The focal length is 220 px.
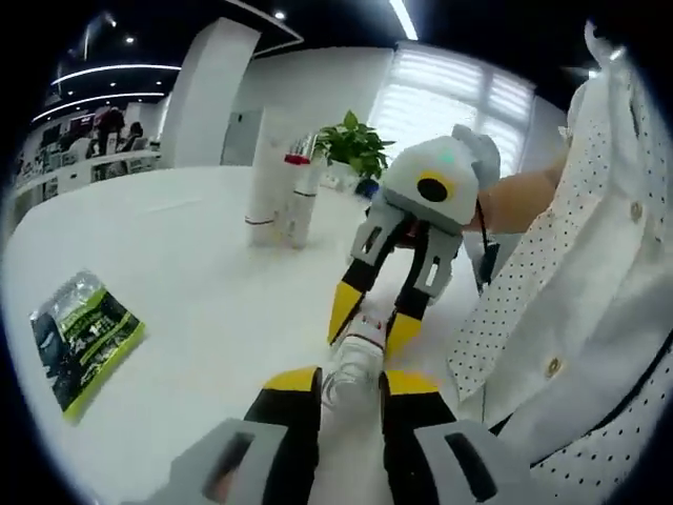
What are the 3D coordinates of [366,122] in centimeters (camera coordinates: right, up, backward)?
(23.1, 160.4, -210.0)

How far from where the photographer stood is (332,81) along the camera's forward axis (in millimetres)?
2034

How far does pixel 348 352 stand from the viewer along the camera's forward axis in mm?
127

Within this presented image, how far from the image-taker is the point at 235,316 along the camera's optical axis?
177mm

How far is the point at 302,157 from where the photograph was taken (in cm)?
29.1

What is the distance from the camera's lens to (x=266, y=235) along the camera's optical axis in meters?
0.304

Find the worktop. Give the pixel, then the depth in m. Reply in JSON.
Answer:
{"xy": [200, 274], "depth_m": 0.207}

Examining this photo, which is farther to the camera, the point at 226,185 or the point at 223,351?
the point at 226,185

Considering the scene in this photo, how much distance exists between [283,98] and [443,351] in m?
3.317

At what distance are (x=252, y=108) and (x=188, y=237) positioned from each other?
3428 millimetres

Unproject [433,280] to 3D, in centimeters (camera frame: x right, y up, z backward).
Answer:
(7.3, -1.1, -17.4)

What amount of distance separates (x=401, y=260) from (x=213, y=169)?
880 mm

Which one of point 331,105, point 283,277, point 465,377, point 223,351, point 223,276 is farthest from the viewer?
point 331,105

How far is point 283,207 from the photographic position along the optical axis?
0.303m

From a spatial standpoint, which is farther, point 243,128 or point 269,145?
point 243,128

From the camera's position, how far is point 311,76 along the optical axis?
2086 mm

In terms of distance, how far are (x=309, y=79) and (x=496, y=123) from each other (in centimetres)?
232.8

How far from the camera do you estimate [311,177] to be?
0.965 feet
